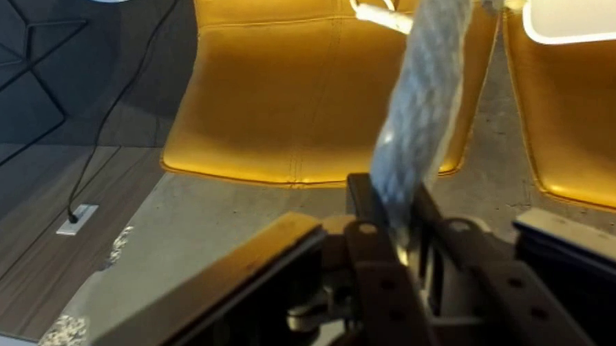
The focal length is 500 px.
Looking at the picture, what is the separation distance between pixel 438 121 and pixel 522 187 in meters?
0.39

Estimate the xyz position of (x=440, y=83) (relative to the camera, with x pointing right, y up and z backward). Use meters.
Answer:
(0.039, 0.026, -0.147)

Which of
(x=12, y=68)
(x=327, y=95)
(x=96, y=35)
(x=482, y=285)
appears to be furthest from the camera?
(x=12, y=68)

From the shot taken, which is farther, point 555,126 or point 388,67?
point 388,67

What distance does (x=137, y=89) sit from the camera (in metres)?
1.88

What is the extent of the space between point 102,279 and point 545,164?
536 mm

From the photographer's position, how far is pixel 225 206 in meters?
0.70

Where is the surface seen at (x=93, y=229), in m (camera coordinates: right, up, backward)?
(-0.744, -0.196, -1.750)

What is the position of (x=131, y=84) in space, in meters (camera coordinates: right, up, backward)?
(-0.662, 0.331, -1.875)

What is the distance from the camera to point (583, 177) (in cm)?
47.4

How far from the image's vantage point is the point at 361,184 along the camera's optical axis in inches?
6.31

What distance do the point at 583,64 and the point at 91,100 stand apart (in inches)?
73.05

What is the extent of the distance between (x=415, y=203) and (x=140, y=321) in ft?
0.28

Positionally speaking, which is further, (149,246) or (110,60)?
(110,60)

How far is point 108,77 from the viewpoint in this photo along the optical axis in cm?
188.3

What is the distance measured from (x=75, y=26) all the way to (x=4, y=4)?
0.29m

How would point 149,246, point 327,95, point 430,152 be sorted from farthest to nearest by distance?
point 149,246
point 327,95
point 430,152

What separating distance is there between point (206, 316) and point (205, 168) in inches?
19.66

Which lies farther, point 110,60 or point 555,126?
point 110,60

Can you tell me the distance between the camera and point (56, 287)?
5.236ft

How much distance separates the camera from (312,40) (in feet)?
2.25

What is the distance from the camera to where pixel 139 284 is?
62.7 centimetres

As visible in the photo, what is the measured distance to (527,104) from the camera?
545 mm
